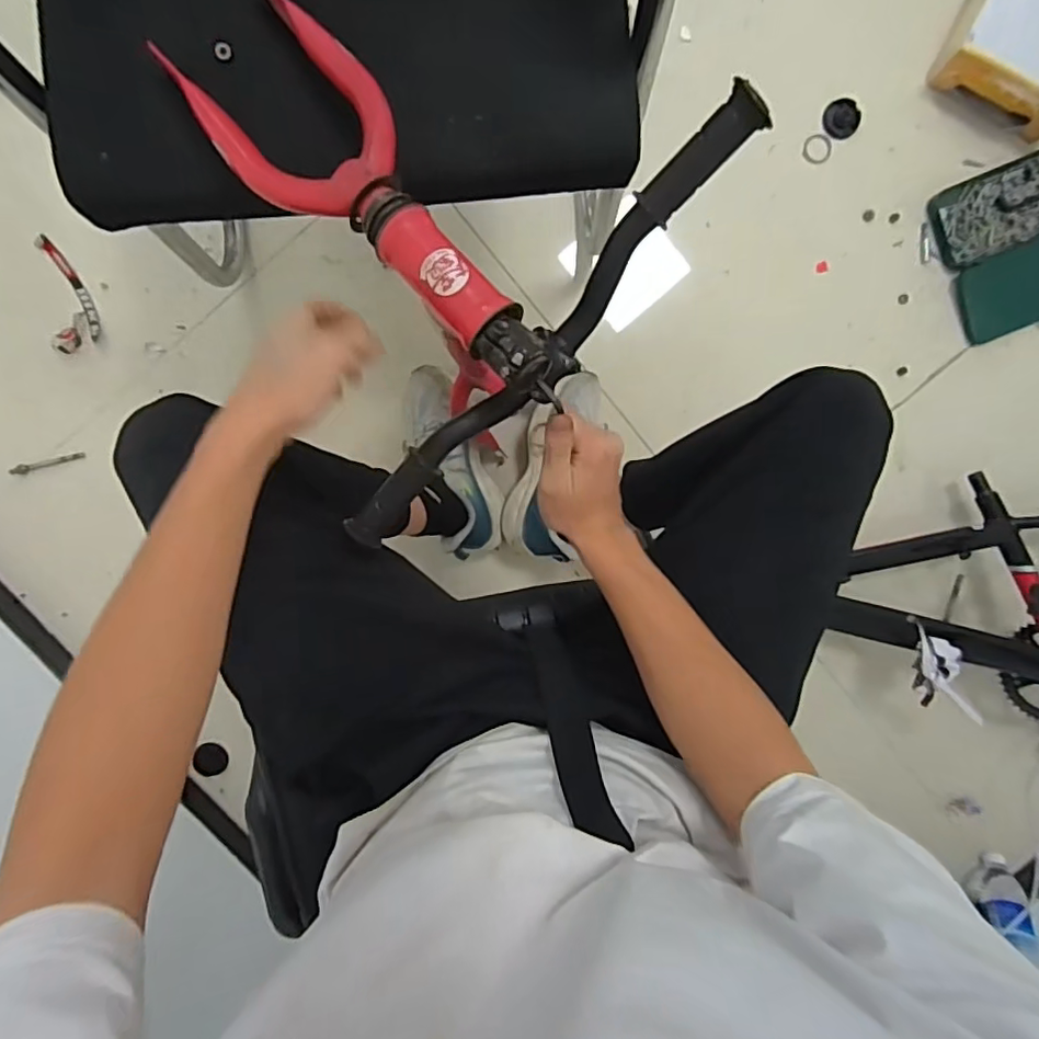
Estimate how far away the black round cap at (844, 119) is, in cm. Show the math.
Endpoints: (841, 97), (841, 141)
Physical span ~ 6.6 cm
Apparent span = 141 - 97 = 44 px
Focal length ~ 630 px
Depth = focal length * physical span / apparent span = 630 * 6.6 / 44 = 94.5 cm
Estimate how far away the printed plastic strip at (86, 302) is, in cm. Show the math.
Endpoints: (46, 235), (67, 355)
Physical span ~ 18.2 cm
Apparent span = sqrt((67 - 46)**2 + (355 - 235)**2) = 122 px
Depth = focal length * physical span / apparent span = 630 * 18.2 / 122 = 94.0 cm
